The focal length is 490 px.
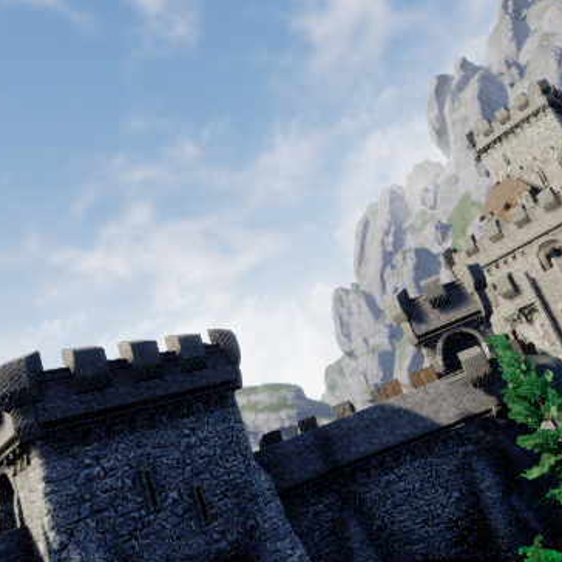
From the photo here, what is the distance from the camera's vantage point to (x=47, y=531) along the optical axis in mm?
20124

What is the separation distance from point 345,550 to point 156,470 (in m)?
12.9

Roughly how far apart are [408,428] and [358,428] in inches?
118

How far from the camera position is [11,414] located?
20745mm

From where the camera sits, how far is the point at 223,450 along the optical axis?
25402 millimetres

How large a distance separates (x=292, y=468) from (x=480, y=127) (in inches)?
2012

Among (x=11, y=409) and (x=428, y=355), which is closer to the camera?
(x=11, y=409)

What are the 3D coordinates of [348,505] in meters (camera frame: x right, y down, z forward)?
(4.19, 13.50, 29.33)

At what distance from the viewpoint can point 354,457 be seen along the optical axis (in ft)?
97.1

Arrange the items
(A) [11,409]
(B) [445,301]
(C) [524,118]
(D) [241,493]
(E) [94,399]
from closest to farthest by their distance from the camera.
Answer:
(A) [11,409] < (E) [94,399] < (D) [241,493] < (B) [445,301] < (C) [524,118]

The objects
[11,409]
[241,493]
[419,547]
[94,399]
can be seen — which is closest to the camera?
[11,409]

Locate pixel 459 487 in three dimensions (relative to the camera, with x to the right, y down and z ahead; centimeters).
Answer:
(1046, 1197, 2769)

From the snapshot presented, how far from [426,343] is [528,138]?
126 ft

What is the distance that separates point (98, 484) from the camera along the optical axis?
70.1 ft

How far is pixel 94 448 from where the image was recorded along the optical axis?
21965mm

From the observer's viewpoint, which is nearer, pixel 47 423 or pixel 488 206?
pixel 47 423

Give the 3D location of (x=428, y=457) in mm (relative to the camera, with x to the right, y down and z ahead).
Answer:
(8900, 10524, 28575)

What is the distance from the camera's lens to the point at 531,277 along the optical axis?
46.6 meters

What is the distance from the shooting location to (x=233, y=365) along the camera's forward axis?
90.2 ft

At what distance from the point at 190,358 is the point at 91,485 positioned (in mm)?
7041

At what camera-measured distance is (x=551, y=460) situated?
71.8ft

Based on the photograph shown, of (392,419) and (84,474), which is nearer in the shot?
(84,474)

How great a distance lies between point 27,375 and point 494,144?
58.9 metres
